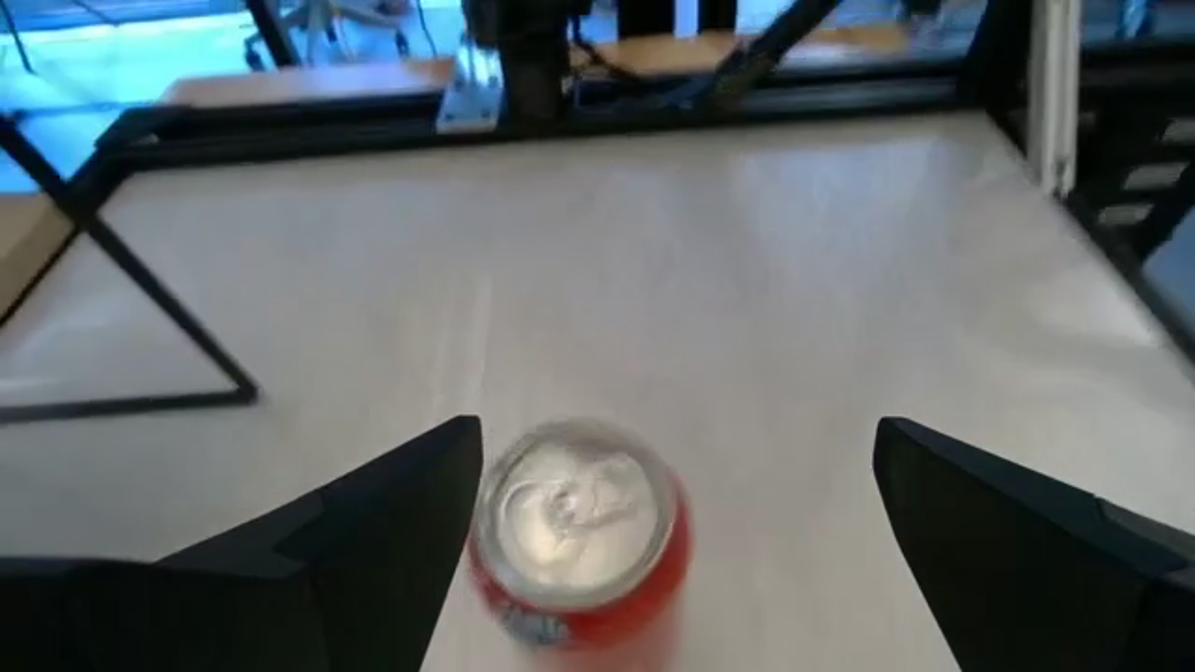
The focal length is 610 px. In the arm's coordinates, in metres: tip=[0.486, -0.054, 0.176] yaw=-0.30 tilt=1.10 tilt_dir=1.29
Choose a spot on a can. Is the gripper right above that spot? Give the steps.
Can: at (574, 532)
Where the gripper would land: (653, 574)
Error right in the image ≈ -0.021 m
Error up in the image ≈ 0.009 m
Image right, in the arm's axes = (cos(yaw), sin(yaw)) = (cos(-0.30), sin(-0.30)) = (0.955, -0.296)
Image up, in the arm's axes = (-sin(yaw), cos(yaw)) = (0.296, 0.955)
Move = error right × image right + error up × image up = -0.021 × (0.955, -0.296) + 0.009 × (0.296, 0.955) = (-0.017, 0.015) m
Target = tip + move = (0.486, -0.054) + (-0.017, 0.015) = (0.469, -0.039) m
Distance to move = √((-0.017)² + 0.015²) = 0.023 m
Lined up (within 0.02 m)? 0.023 ≥ 0.02, so no
